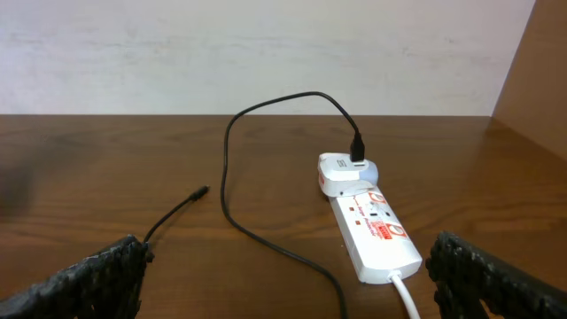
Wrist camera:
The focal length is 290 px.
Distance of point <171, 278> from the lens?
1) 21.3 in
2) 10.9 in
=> 2
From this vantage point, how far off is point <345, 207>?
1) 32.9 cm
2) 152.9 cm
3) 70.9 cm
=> 1
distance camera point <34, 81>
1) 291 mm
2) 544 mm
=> 2
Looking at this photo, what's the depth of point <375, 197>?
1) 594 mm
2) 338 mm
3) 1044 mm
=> 2
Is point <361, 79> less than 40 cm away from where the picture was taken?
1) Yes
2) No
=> 2
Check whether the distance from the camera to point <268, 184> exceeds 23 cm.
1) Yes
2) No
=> 1
